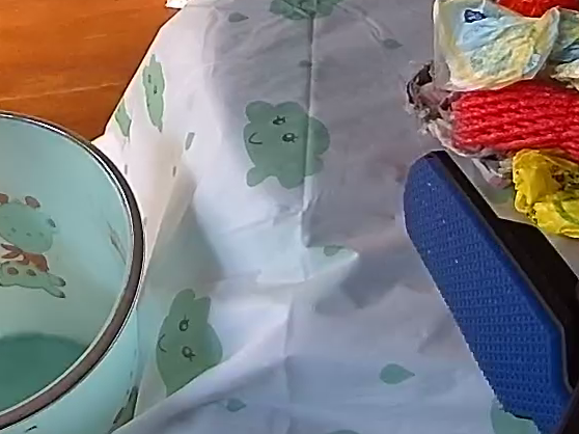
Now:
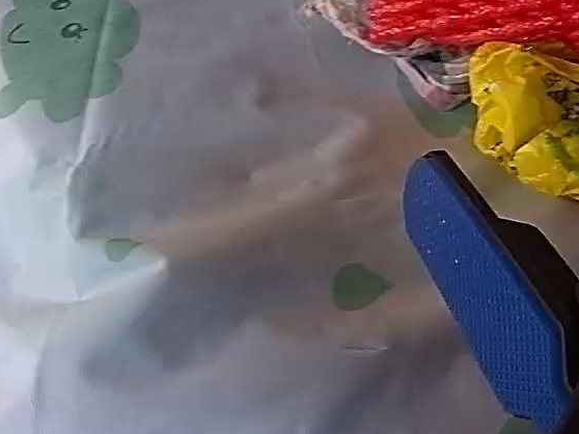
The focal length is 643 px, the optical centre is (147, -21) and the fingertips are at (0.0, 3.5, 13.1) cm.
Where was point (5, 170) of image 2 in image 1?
[254, 216]
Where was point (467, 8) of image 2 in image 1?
[507, 129]
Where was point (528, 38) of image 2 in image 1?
[541, 146]
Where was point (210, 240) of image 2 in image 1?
[376, 246]
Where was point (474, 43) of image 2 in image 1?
[513, 148]
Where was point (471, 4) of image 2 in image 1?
[509, 127]
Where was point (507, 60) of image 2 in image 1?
[530, 158]
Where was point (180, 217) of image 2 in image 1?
[359, 235]
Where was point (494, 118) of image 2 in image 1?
[522, 189]
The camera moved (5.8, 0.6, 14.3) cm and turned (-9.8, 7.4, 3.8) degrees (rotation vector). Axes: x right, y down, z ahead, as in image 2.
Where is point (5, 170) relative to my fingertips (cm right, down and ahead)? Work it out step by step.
Match in image 1: (254, 216)
Lens distortion: too large to triangulate
Depth by eye ≈ 17.4 cm
Right of the camera ≈ -4.0 cm
Down from the camera ≈ 5.4 cm
From the fingertips = (right, down, depth) − fingertips = (-4.0, 5.4, 17.4) − (0.0, 3.5, 13.1) = (-4.0, 1.9, 4.3) cm
Between the fingers? no
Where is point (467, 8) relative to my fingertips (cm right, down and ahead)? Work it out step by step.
Match in image 1: (507, 129)
Lens distortion: too large to triangulate
Depth by eye ≈ 15.1 cm
Right of the camera ≈ 8.3 cm
Down from the camera ≈ 0.8 cm
From the fingertips = (right, down, depth) − fingertips = (8.3, 0.8, 15.1) − (0.0, 3.5, 13.1) = (8.3, -2.7, 2.0) cm
Between the fingers? no
